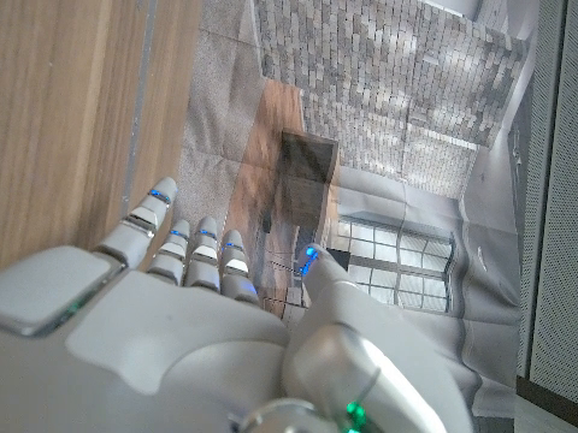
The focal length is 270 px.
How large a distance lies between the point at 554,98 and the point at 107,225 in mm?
1842

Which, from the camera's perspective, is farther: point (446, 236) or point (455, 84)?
point (455, 84)

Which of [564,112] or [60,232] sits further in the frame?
[564,112]

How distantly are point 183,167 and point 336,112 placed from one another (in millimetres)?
339

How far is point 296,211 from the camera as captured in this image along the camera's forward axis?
557 millimetres

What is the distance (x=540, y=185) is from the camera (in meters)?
1.37

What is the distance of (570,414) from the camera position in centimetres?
118.0

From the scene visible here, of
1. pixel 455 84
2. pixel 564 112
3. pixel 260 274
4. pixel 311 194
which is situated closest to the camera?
pixel 260 274

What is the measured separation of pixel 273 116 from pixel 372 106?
0.751 ft

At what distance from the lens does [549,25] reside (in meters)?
1.42

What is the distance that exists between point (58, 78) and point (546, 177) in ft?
5.80

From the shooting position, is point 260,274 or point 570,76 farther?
point 570,76

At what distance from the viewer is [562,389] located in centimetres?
121.3

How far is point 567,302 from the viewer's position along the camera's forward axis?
48.60 inches

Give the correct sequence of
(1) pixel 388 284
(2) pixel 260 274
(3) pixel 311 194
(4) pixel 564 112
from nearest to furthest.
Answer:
(2) pixel 260 274
(3) pixel 311 194
(1) pixel 388 284
(4) pixel 564 112

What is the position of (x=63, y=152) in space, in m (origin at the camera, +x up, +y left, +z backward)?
(0.030, 0.114, -0.122)

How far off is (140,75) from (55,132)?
12.9 centimetres

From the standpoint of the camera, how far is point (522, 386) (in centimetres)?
133.5

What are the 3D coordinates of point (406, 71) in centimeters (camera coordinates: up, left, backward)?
(30.5, -26.1, -65.6)

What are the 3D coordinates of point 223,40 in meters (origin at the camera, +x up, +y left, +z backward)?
(0.324, 0.133, -0.525)

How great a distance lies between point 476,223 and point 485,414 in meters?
0.40

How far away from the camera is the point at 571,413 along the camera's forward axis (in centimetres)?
117.8

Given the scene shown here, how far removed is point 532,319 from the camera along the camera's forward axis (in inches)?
52.65
